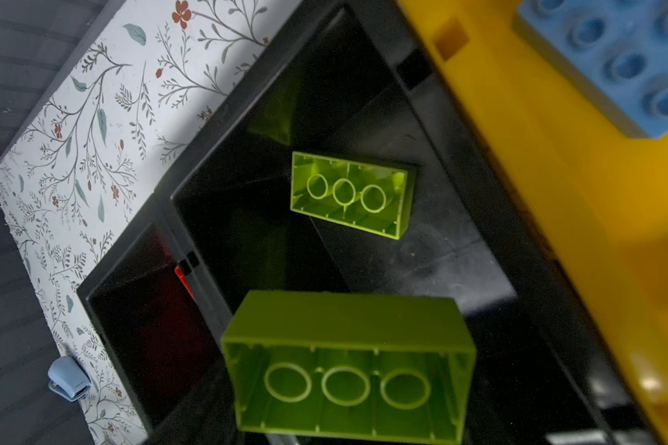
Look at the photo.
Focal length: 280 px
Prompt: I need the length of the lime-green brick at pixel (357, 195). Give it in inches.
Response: Roughly 2.6 inches.

